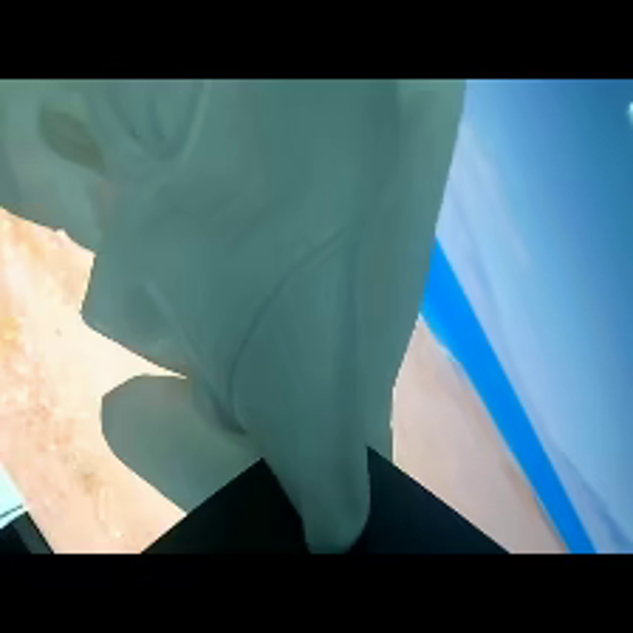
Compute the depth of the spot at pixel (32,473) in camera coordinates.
19.4 in
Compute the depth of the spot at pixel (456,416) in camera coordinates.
21.9 in
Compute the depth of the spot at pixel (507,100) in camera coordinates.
20.6 in
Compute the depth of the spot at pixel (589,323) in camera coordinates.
22.3 in
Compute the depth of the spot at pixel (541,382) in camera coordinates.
22.0 in
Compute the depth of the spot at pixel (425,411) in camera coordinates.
21.7 in
